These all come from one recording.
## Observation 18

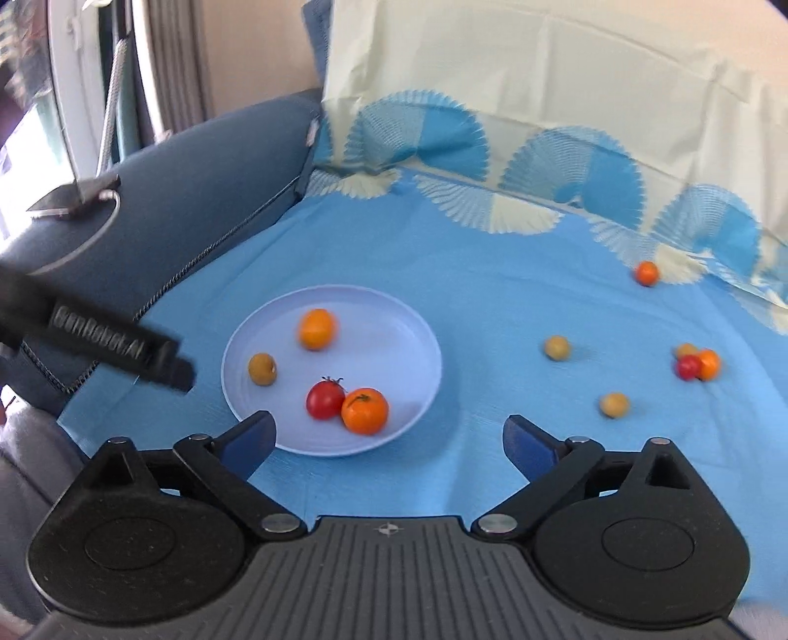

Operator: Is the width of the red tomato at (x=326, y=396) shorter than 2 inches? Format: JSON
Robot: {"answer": true}
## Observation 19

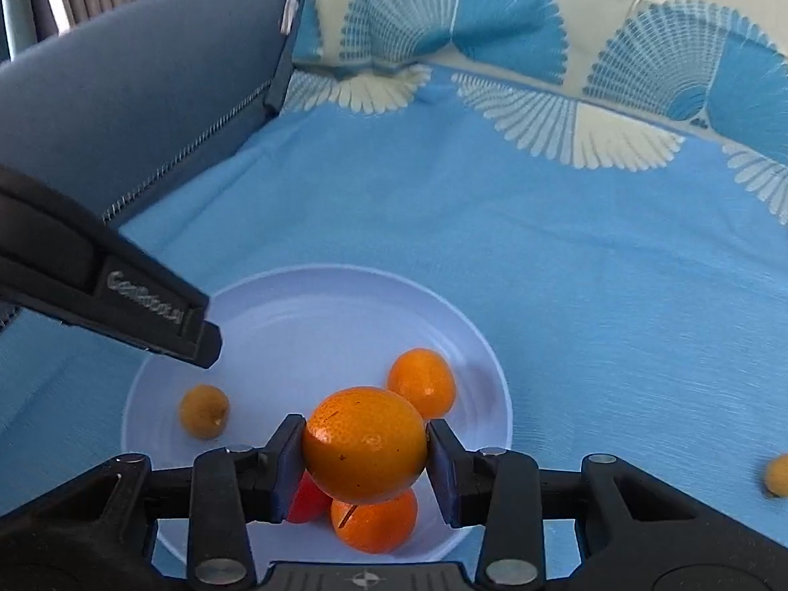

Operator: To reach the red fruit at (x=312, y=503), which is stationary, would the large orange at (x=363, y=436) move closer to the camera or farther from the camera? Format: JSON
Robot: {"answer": "farther"}
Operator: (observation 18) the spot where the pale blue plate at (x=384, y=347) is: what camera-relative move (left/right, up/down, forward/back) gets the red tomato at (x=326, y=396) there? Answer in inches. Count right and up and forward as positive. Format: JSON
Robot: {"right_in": 1.8, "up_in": 1.4, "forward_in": 2.5}
